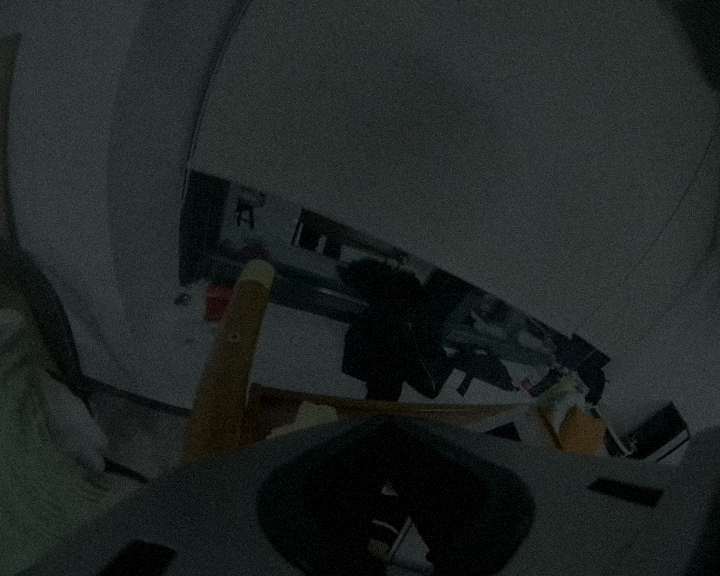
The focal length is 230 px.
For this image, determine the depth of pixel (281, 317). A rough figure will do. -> approximately 70 centimeters
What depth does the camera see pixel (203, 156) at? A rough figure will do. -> approximately 40 centimeters
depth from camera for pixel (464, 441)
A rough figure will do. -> approximately 7 centimeters
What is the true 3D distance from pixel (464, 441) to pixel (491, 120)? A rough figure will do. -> approximately 59 centimeters
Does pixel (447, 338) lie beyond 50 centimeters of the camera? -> yep
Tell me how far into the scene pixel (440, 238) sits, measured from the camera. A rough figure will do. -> approximately 55 centimeters
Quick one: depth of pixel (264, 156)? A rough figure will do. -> approximately 42 centimeters
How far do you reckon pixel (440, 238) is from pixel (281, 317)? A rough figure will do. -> approximately 52 centimeters
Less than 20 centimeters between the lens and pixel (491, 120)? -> nope
